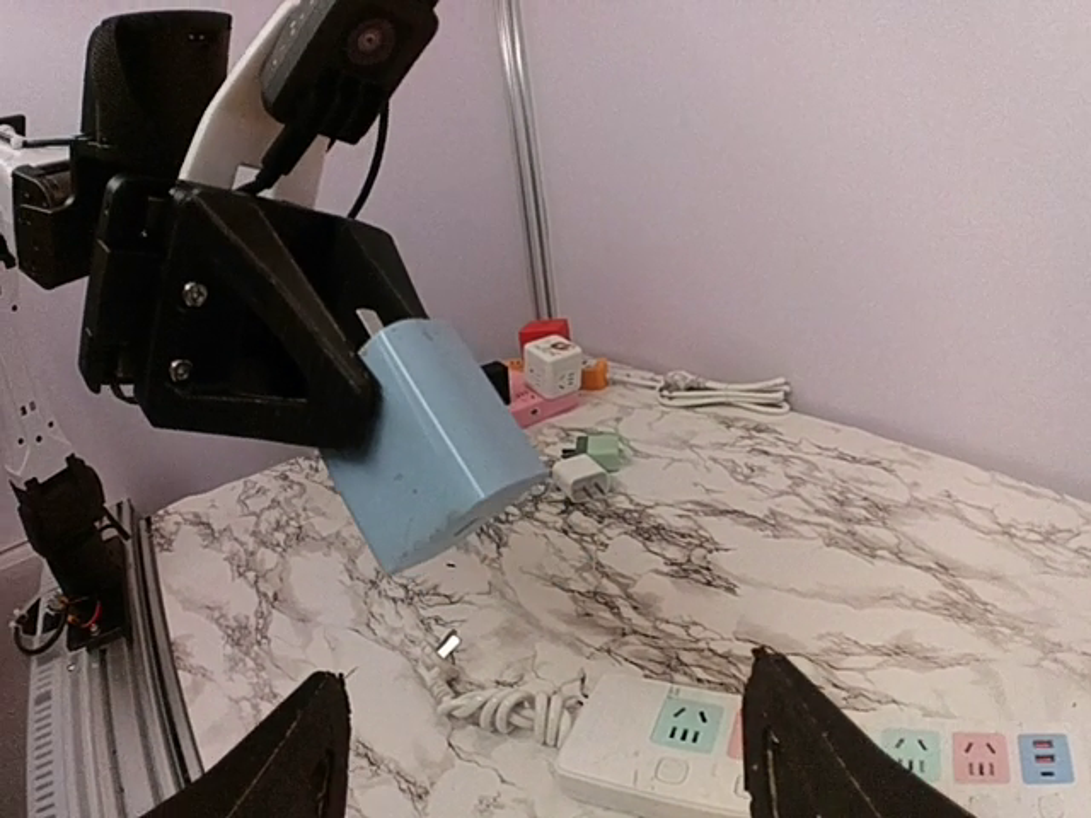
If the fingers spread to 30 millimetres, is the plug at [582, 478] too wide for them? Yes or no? yes
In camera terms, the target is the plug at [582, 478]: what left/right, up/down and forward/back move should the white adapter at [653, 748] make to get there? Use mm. 16 millimetres left; 111 millimetres up; 288 millimetres forward
